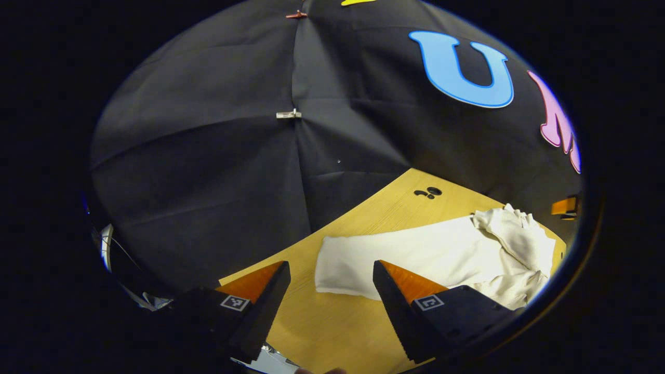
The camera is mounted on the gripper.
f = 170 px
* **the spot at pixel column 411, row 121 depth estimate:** 479 mm.
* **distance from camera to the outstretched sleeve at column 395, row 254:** 271 mm.
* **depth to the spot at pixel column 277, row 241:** 672 mm.
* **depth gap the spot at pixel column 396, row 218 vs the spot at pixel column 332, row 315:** 200 mm.
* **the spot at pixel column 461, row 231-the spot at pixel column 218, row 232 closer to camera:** The spot at pixel column 461, row 231.
